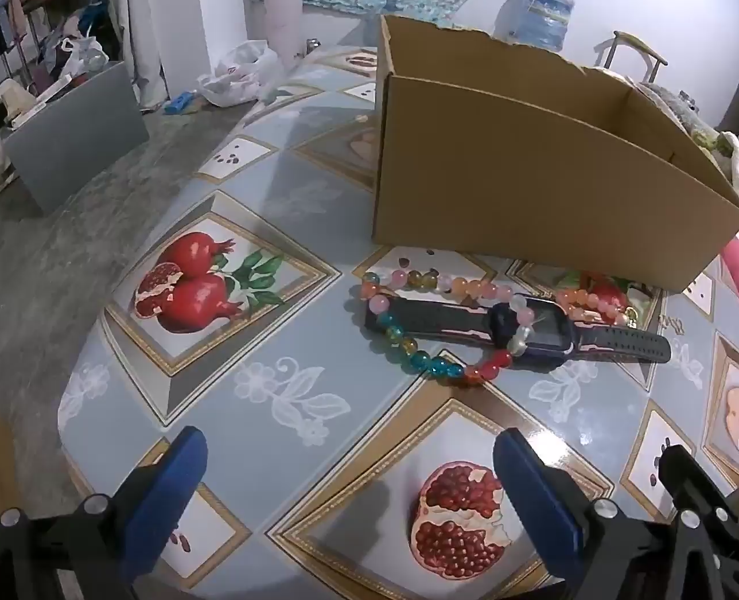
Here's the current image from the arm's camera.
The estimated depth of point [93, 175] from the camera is 1035mm.
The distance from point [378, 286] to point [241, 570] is 167mm.
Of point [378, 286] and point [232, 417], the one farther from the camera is point [378, 286].
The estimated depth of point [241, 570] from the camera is 120mm.
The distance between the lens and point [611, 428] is 167mm.
